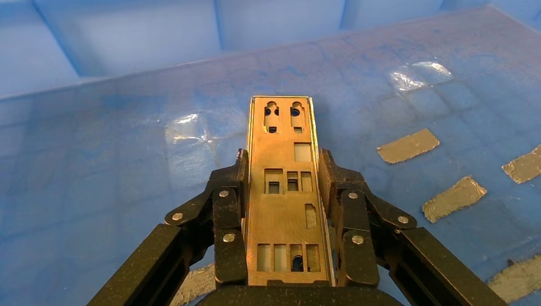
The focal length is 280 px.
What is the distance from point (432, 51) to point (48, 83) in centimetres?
37.7

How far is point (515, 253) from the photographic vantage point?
0.158 meters

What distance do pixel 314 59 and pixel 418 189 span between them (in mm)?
161

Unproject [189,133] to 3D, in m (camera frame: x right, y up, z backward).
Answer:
(-0.065, 0.018, -0.221)

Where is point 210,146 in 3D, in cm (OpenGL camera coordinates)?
(-4.6, 0.7, -21.2)

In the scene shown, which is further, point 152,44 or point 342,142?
point 152,44

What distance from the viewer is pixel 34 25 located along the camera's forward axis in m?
0.221

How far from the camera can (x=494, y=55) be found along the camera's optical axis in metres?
0.278

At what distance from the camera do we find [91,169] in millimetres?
202

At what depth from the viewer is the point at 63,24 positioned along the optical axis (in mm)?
225

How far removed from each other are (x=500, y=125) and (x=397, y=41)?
13.4 centimetres

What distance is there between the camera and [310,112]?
0.653ft

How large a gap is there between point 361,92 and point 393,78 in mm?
39

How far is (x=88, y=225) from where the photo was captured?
0.175 metres

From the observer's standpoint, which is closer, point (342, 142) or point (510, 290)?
point (510, 290)

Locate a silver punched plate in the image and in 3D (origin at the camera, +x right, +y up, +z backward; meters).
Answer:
(284, 185), at (0.008, -0.017, -0.164)

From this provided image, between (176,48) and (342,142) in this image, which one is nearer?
(342,142)

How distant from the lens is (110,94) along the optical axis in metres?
0.252
